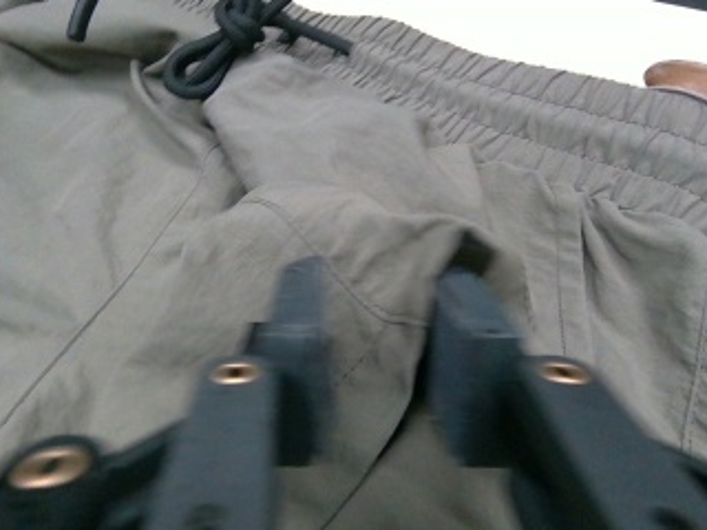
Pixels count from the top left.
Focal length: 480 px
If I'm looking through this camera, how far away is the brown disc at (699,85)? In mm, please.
About 253mm
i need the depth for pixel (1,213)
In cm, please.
About 18.3cm
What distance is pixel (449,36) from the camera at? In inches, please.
About 11.0in
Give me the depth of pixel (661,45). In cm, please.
About 27.6cm
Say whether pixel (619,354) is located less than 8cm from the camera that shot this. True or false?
False
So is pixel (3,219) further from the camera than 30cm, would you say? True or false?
False
